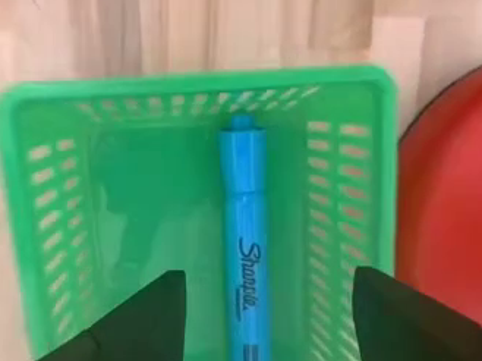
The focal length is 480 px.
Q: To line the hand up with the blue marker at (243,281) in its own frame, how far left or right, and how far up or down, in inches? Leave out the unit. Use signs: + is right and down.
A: (-0.2, 1.5)
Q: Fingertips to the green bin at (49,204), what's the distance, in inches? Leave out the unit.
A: 3.1
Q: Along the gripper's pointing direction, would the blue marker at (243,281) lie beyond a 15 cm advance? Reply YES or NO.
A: NO.
